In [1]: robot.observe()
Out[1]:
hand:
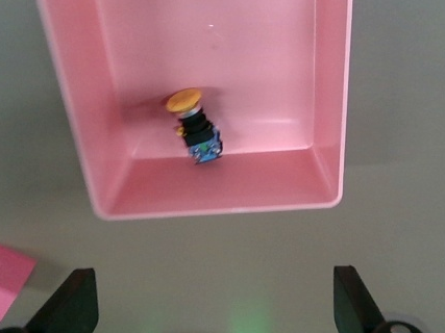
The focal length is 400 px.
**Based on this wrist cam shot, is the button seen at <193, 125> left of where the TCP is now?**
yep

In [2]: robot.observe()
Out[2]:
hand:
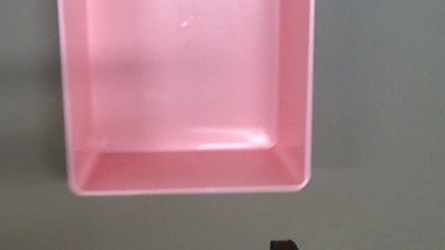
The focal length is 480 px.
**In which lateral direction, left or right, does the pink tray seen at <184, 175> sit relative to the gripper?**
right

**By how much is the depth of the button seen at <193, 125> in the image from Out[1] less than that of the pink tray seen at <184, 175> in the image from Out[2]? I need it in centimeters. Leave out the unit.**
7.7

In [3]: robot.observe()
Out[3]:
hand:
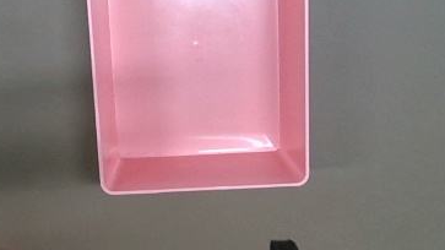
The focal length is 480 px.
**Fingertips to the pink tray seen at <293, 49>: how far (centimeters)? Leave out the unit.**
44.7

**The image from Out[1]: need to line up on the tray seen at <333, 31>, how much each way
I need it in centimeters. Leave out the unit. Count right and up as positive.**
(+9.4, +12.1)

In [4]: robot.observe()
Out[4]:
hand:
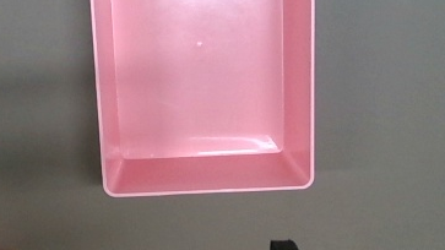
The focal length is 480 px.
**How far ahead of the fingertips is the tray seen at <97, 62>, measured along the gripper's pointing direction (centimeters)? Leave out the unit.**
37.4

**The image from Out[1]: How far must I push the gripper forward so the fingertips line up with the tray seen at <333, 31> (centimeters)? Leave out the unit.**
20.9

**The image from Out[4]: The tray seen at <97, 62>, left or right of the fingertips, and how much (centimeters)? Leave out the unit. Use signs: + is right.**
-5.8

